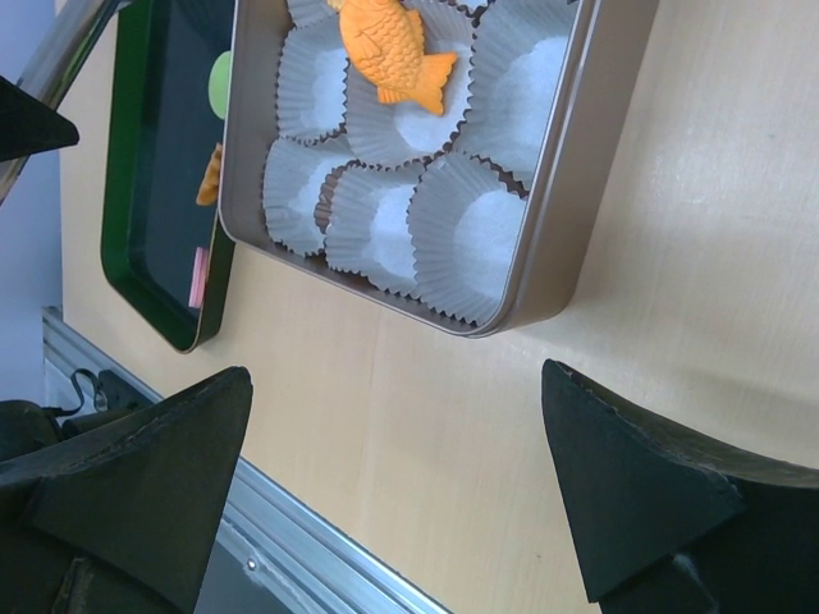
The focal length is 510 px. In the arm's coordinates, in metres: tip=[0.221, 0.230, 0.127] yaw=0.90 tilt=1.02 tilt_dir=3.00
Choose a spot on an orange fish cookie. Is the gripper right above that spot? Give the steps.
Orange fish cookie: at (381, 35)
Going straight down, the gripper lands at: (546, 344)
Offset right in the image ≈ -0.054 m
Offset up in the image ≈ 0.137 m
Image right, in the arm's axes = (cos(yaw), sin(yaw)) = (cos(0.90), sin(0.90)) = (0.622, 0.783)
Image up, in the arm's axes = (-sin(yaw), cos(yaw)) = (-0.783, 0.622)
Move = offset right × image right + offset up × image up = -0.054 × (0.622, 0.783) + 0.137 × (-0.783, 0.622) = (-0.141, 0.043) m
Goal = tip + move = (0.221, 0.230) + (-0.141, 0.043) = (0.080, 0.273) m
Distance to move = √((-0.141)² + 0.043²) = 0.147 m
Lined up (within 0.02 m)? 0.147 ≥ 0.02, so no
